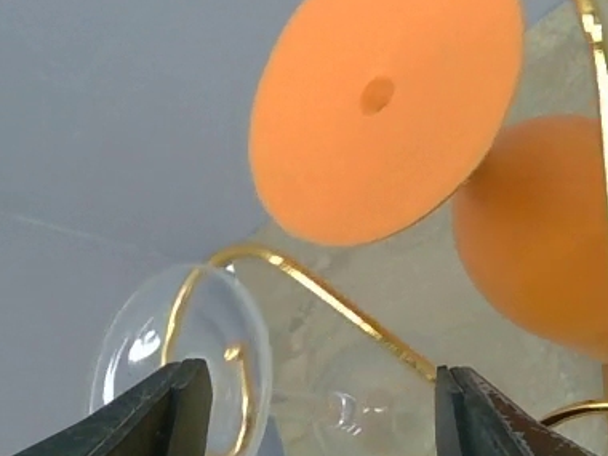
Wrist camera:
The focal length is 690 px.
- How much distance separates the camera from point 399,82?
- 0.162 meters
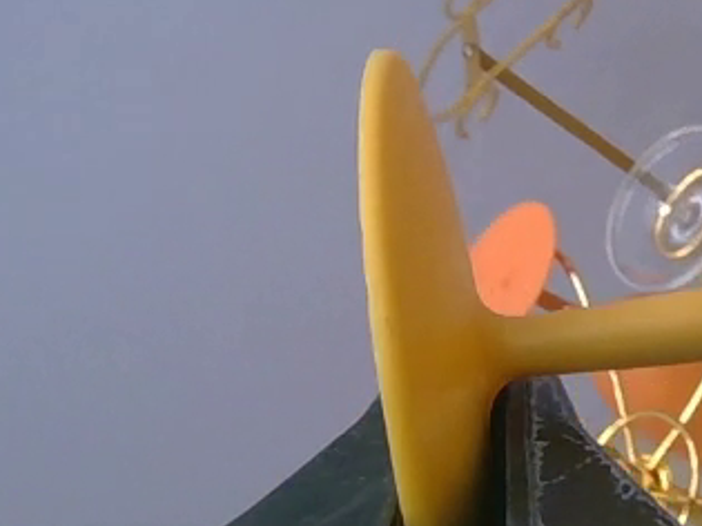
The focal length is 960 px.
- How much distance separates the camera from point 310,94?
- 0.664 meters
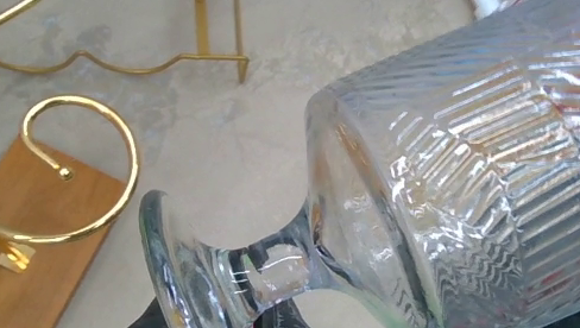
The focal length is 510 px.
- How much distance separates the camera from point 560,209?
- 0.092 meters
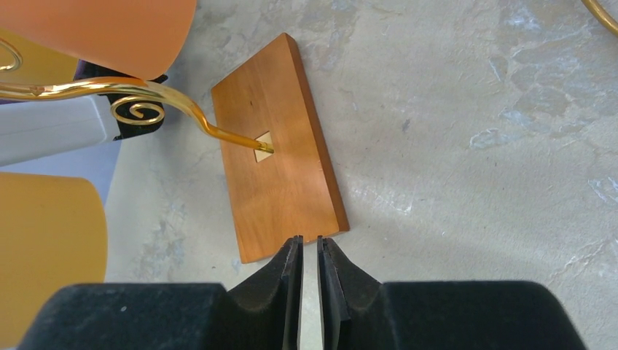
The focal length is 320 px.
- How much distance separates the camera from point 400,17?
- 0.278 meters
